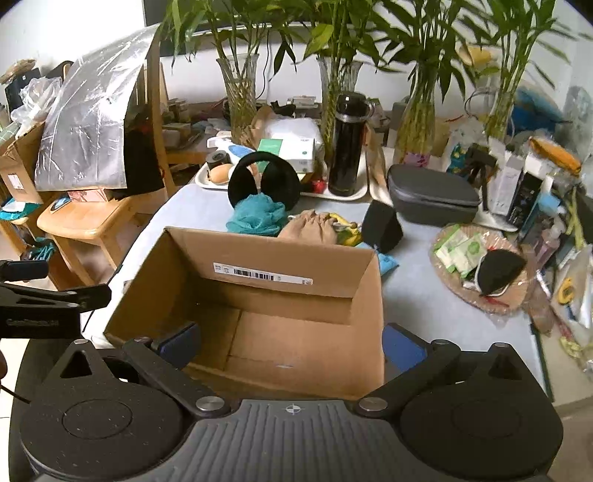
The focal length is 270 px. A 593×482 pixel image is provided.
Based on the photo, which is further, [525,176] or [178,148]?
[178,148]

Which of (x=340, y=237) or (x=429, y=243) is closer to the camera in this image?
(x=340, y=237)

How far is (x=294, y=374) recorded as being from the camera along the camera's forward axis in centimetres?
36.0

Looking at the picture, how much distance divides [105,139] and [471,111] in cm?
133.4

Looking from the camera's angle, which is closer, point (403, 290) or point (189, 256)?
point (189, 256)

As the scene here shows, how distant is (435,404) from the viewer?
53 mm

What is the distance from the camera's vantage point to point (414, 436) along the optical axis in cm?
4.4

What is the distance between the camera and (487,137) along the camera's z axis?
566mm

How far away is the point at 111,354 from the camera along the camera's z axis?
0.242 feet

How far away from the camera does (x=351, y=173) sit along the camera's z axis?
58.7cm

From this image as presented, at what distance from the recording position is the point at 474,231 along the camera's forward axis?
51.5cm

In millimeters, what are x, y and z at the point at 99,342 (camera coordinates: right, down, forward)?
(-336, 147, 385)

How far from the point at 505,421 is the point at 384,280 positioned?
447 millimetres

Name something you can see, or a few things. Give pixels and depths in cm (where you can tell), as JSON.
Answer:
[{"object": "tan cloth pouch", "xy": [310, 232], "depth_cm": 44.5}, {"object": "open cardboard box", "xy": [259, 308], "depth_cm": 41.0}, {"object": "teal mesh sponge", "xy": [256, 217]}]

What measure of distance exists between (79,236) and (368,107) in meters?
0.792

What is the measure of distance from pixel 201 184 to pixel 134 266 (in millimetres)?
266

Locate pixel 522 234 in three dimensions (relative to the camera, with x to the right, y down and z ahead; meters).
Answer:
(0.551, -0.057, 0.500)

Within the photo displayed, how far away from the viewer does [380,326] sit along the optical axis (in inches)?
9.12
